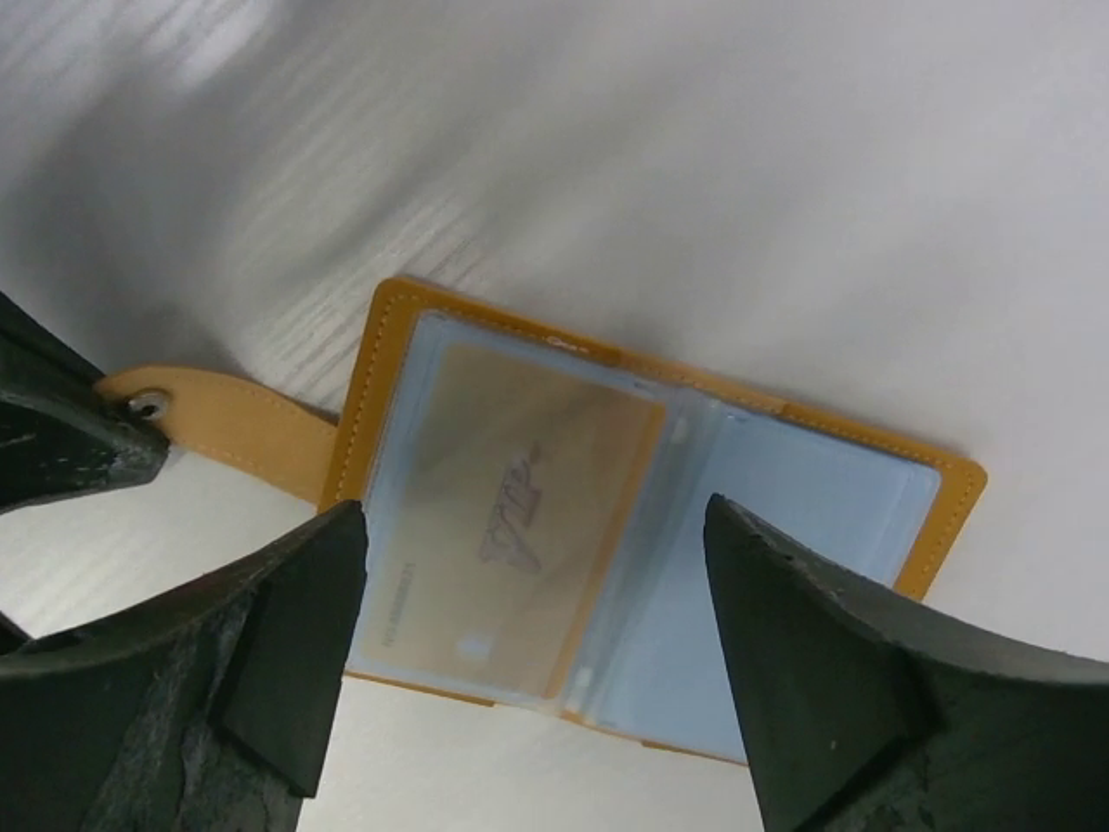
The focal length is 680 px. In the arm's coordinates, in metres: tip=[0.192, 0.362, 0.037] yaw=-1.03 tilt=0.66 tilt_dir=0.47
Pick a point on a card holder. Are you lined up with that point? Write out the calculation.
Card holder: pixel (538, 467)
Where the gripper would land, going straight down: (534, 489)
Gap right in the picture ≈ 0.001 m
Gap up in the picture ≈ 0.005 m
Picture right, in the arm's axes = (cos(yaw), sin(yaw)) = (cos(-1.03), sin(-1.03)) = (0.515, -0.857)
Picture up, in the arm's axes = (-sin(yaw), cos(yaw)) = (0.857, 0.515)
Move = gap right × picture right + gap up × picture up = 0.001 × (0.515, -0.857) + 0.005 × (0.857, 0.515) = (0.005, 0.002) m
Target = tip + move = (0.192, 0.362) + (0.005, 0.002) = (0.197, 0.364) m
Distance to move = √(0.005² + 0.002²) = 0.005 m
Lined up (within 0.02 m)? 0.005 < 0.02, so yes
